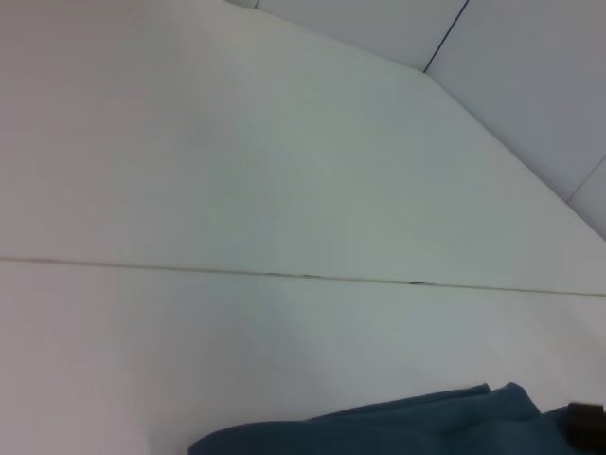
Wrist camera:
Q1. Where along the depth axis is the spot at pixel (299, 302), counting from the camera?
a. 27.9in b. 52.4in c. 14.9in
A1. c. 14.9in

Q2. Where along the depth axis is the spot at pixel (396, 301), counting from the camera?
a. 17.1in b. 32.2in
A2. a. 17.1in

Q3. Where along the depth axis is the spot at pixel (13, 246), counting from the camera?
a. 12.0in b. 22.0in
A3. a. 12.0in

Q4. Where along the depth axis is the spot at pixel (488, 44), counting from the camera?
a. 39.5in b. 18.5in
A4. a. 39.5in

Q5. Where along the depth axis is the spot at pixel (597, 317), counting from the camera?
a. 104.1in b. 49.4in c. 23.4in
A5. c. 23.4in

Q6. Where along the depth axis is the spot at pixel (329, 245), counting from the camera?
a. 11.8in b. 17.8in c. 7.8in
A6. b. 17.8in

